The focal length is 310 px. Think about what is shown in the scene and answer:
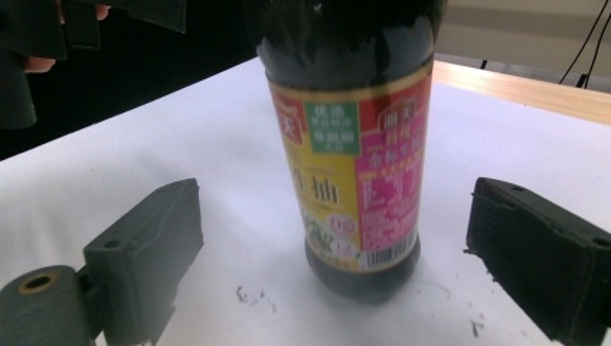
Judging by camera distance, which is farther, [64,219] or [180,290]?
[64,219]

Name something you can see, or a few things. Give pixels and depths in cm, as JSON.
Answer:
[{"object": "bottle", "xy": [353, 157], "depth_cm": 10.9}]

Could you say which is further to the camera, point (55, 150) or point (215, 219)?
point (55, 150)

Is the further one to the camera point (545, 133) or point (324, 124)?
point (545, 133)

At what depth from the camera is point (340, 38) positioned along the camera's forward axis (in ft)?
0.28

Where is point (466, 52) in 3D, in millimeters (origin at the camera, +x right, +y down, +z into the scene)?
(718, -535, 1387)

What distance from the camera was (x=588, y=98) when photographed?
32.5cm

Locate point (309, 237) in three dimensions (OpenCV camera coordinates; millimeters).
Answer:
(2, 33, 159)

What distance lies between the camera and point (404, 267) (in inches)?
6.30

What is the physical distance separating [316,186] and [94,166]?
327 millimetres

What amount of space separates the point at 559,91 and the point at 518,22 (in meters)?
1.11

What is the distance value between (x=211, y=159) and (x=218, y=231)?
102 millimetres

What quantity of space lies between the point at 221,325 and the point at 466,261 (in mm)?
148

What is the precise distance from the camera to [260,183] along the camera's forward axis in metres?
0.27

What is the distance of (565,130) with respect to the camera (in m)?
0.26

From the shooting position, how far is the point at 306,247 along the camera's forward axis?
0.18 meters

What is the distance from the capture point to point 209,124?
1.231 feet

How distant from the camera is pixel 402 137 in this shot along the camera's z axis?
0.11 metres
